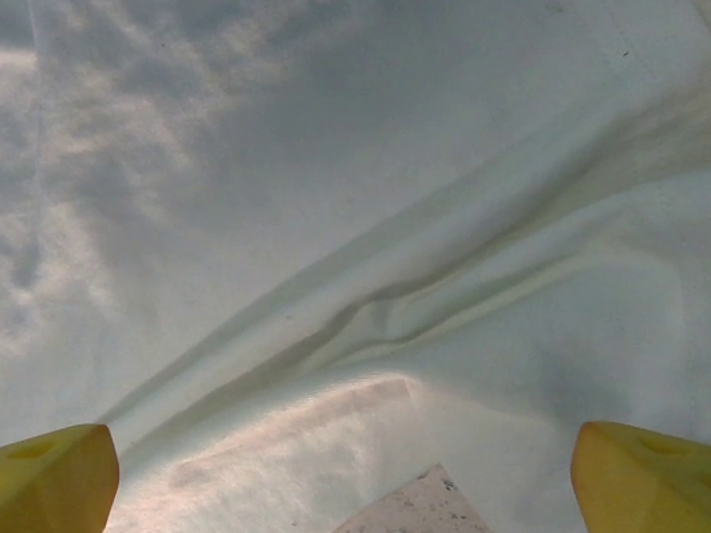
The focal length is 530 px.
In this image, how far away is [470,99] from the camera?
0.134m

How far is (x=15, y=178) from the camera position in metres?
0.179

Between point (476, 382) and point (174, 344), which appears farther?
point (174, 344)

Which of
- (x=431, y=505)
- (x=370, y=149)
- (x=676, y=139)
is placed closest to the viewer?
(x=676, y=139)

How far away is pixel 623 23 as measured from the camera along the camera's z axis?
121mm

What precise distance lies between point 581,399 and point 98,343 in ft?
0.530

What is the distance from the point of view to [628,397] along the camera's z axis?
14.3 centimetres

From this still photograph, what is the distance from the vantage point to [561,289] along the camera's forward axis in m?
0.140

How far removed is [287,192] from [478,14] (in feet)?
0.229

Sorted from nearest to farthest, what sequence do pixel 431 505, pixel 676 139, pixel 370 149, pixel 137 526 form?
pixel 676 139
pixel 370 149
pixel 431 505
pixel 137 526

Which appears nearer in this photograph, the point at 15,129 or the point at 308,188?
the point at 308,188

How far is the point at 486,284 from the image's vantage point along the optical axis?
0.478 feet

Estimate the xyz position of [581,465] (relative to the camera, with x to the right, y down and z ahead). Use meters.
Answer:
(0.039, 0.035, 0.093)

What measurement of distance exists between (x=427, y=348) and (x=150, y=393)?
10.3 centimetres

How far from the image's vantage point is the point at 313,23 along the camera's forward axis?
139 millimetres

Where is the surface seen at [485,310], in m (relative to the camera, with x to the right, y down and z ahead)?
(0.036, 0.012, 0.148)

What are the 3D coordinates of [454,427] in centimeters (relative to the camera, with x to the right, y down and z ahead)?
(2.9, 4.8, 15.8)

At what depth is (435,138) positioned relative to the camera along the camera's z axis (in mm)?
139

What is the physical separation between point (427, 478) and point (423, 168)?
9.6cm

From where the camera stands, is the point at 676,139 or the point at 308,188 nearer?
the point at 676,139

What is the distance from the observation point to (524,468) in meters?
0.155

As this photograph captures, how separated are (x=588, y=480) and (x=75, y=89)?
0.176m

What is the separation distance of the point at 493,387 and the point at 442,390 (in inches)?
0.56
